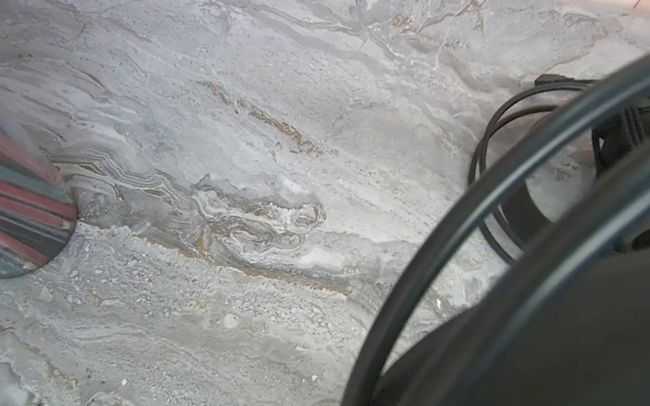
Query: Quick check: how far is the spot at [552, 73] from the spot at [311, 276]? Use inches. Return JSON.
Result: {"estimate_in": 13.1}
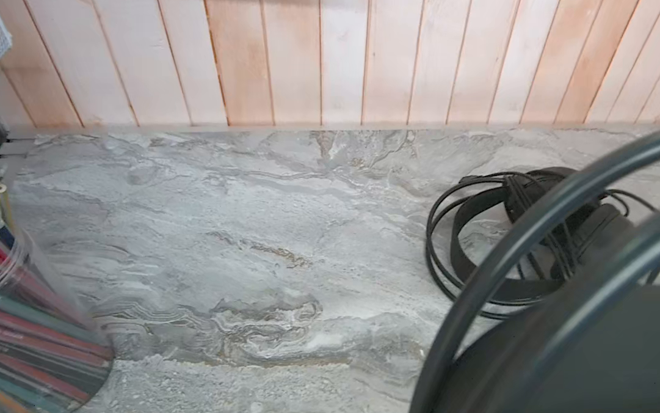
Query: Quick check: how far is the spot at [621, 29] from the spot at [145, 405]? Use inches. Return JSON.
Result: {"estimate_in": 31.1}
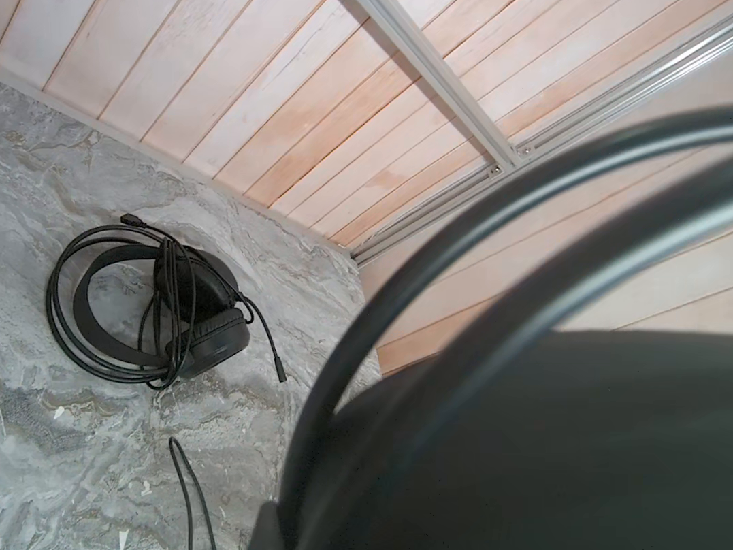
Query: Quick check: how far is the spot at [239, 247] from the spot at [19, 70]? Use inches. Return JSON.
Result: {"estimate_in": 14.9}
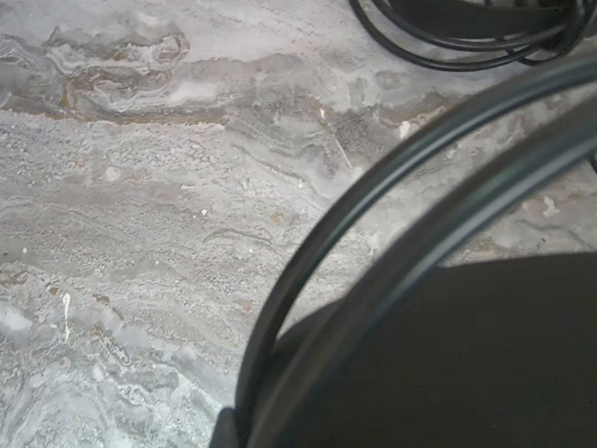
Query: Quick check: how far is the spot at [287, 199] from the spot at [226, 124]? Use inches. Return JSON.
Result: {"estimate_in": 2.7}
